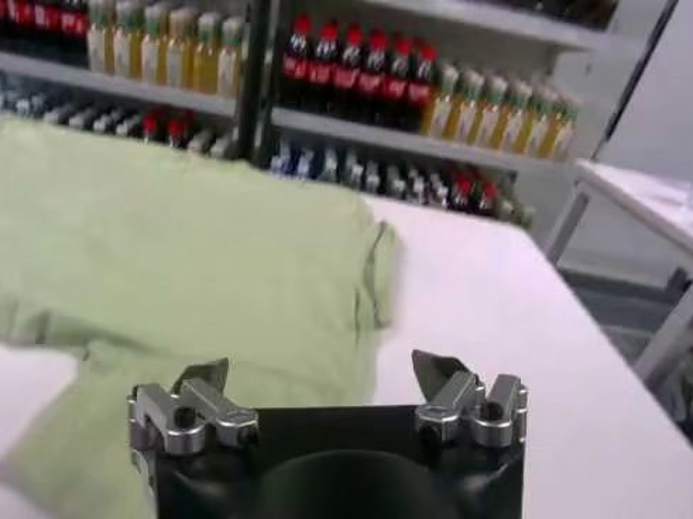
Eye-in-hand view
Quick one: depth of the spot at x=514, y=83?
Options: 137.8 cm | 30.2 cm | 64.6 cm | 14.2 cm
137.8 cm
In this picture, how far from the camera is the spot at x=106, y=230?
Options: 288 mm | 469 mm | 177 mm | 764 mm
469 mm
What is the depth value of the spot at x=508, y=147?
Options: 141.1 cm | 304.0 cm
141.1 cm
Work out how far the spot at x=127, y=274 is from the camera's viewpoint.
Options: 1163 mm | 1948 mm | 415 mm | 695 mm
415 mm
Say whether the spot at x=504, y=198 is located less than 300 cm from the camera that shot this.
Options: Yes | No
Yes
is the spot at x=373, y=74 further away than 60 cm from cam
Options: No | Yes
Yes
